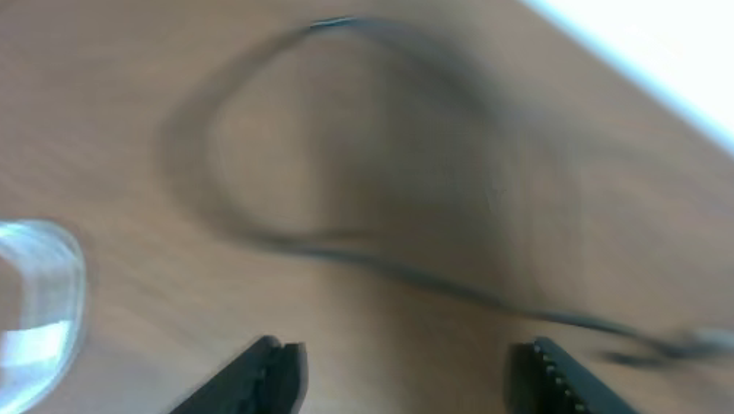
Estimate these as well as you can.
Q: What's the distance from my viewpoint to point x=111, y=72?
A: 29.0 cm.
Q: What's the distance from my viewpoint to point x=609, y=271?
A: 31.1 cm.
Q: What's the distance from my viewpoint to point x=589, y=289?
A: 30.4 cm.
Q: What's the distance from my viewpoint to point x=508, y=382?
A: 27.9 cm.
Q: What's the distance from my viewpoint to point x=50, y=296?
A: 25.3 cm.
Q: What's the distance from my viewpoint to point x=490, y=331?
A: 28.6 cm.
